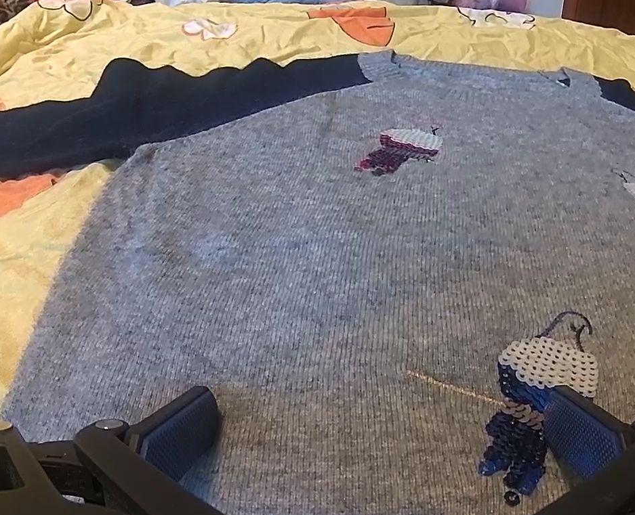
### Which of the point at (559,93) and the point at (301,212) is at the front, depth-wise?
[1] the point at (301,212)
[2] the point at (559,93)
[1]

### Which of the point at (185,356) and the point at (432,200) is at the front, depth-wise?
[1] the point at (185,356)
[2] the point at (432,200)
[1]

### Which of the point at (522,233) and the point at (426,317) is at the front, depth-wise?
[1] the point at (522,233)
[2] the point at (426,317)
[2]

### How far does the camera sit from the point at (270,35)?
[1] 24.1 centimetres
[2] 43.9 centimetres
[2]

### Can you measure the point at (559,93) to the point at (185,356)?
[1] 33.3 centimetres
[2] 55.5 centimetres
[1]

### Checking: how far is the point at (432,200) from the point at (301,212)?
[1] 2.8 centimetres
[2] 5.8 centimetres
[2]

